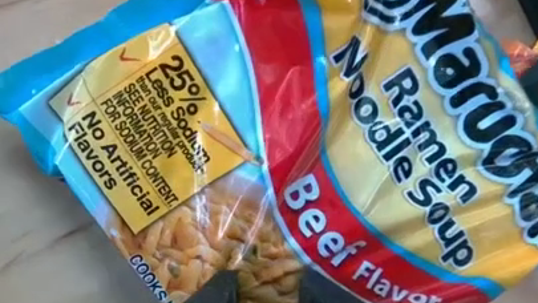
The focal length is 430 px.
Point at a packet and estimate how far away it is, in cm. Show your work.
Position in the image: (283, 124)
Edges: (136, 273), (481, 30)
Size in pixels = √((481 - 136)² + (273 - 30)²) = 422 px
Actual size ≈ 9.0 cm
Distance = focal length × actual size / size in pixels = 430 × 9.0 / 422 = 9.2 cm
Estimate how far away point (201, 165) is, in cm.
9.5
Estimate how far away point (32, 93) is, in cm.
9.0
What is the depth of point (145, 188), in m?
0.09
